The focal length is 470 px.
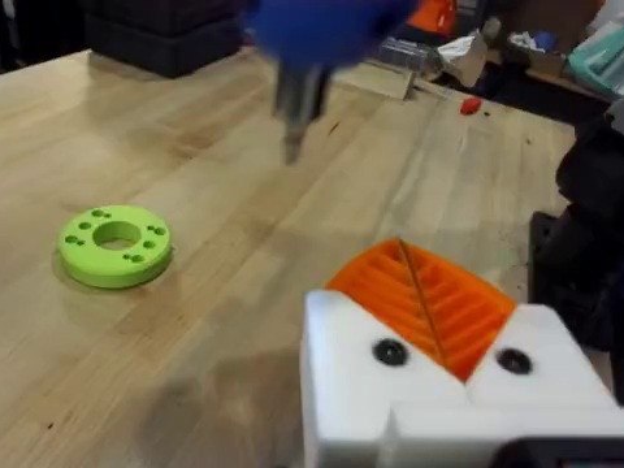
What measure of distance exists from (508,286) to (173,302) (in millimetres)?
318

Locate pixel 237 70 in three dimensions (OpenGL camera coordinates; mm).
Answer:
(-127, 276, -797)

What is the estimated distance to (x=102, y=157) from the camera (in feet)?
1.659

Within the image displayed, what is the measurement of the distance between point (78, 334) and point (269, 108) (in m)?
0.462

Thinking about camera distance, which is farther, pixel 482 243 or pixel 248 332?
pixel 482 243

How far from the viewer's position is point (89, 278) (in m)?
0.352

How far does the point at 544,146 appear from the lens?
2.555 feet

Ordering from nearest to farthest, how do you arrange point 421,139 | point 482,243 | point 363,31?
point 363,31
point 482,243
point 421,139

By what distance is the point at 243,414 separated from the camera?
304 mm

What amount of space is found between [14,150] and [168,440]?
37.6 cm

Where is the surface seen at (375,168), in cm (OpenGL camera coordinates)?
(8.0, 8.4, -61.3)

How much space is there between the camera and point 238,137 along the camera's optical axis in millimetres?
606

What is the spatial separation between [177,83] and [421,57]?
0.388 meters

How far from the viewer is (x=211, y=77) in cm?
74.9

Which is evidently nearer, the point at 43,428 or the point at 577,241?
the point at 43,428

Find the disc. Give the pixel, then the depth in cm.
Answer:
[116, 245], 39.8 cm

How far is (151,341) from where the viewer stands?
0.332 meters

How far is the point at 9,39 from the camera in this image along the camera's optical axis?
2.308m
